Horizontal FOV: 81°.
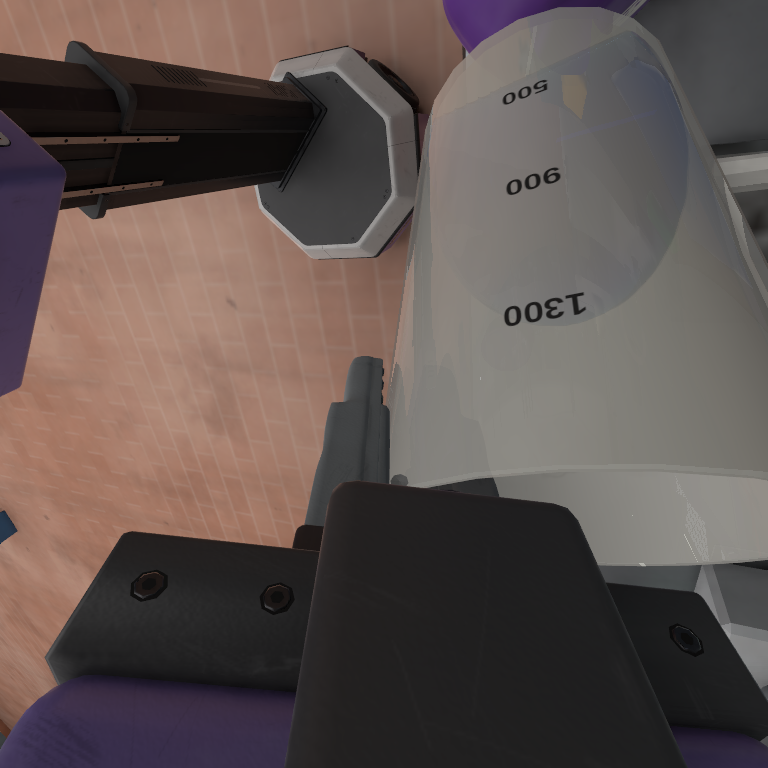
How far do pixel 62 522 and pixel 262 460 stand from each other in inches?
85.07

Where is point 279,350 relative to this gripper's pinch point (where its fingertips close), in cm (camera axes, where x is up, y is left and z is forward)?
(14.0, 42.8, 166.7)

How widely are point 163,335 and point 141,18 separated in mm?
1132

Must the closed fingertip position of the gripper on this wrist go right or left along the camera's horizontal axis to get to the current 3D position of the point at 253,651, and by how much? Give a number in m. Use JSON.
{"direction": "left", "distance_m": 0.021}

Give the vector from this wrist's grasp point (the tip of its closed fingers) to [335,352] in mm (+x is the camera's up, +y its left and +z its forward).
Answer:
(125, 191, 1575)

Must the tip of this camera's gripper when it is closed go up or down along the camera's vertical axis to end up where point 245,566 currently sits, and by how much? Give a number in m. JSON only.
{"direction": "down", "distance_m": 0.023}

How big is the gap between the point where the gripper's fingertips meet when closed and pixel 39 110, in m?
0.664

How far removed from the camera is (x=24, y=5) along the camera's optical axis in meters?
1.520

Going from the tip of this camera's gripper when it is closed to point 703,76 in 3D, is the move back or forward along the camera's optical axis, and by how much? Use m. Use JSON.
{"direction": "forward", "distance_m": 0.226}

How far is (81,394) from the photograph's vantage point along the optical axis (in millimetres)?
2450

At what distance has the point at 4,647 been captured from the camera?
17.874 feet

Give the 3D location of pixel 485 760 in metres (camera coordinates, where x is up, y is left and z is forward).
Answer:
(-0.028, -0.007, 0.033)

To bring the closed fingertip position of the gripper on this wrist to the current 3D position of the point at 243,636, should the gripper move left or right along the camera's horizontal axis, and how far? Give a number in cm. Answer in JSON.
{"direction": "left", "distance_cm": 2.3}

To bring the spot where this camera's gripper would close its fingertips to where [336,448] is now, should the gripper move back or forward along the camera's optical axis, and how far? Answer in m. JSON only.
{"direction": "back", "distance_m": 0.050}

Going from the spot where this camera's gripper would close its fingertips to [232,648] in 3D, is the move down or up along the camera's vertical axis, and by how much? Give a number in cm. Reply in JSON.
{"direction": "down", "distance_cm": 3.0}

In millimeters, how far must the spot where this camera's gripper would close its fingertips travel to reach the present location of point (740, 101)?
447

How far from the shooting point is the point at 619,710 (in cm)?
3.7

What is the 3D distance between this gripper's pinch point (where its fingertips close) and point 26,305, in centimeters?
50.1

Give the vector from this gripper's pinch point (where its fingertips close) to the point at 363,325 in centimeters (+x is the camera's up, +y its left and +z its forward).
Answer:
(21.6, 7.9, 147.6)

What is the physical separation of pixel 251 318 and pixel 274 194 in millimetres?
649
